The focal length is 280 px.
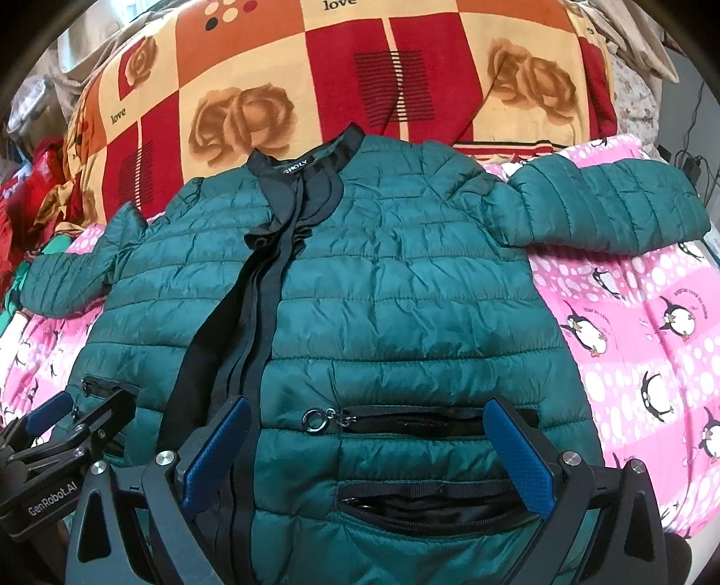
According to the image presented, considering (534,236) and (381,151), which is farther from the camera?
(381,151)

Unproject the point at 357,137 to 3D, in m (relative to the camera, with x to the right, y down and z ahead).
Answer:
(-0.008, -0.249, 0.322)

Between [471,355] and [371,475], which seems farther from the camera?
[471,355]

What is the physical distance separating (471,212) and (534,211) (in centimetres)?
6.3

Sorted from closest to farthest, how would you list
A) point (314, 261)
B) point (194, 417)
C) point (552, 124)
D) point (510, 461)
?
point (510, 461), point (194, 417), point (314, 261), point (552, 124)

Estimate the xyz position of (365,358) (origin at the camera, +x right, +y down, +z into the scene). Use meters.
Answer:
(0.001, 0.023, 0.158)

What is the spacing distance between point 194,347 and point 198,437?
0.10 meters

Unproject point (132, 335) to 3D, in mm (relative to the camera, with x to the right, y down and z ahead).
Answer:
(-207, 14, 186)

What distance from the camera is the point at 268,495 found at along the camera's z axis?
0.12 meters

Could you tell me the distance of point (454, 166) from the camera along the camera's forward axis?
0.29m

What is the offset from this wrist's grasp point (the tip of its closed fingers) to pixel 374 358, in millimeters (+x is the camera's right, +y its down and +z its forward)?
(6, -14, 29)

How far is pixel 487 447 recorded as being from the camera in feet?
0.40

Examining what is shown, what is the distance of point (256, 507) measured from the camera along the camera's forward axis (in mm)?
112

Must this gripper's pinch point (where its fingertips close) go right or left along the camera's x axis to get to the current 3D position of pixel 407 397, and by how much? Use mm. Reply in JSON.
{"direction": "right", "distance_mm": 22}

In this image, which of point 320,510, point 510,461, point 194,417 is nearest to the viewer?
point 510,461

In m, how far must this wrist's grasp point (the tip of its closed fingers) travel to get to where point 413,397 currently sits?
0.03

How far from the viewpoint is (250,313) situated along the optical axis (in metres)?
0.18

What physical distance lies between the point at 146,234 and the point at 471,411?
40.4 centimetres

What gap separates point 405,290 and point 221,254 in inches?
6.93

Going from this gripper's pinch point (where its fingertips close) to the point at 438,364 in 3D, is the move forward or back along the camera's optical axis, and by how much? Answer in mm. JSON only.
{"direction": "forward", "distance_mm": 22}

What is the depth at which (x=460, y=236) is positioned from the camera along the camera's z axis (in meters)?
0.23

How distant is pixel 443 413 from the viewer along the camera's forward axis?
0.13 m

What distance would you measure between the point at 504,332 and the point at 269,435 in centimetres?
15.3

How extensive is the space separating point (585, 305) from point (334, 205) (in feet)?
0.90

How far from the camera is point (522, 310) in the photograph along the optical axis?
0.558ft

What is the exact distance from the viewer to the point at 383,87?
1.010 ft
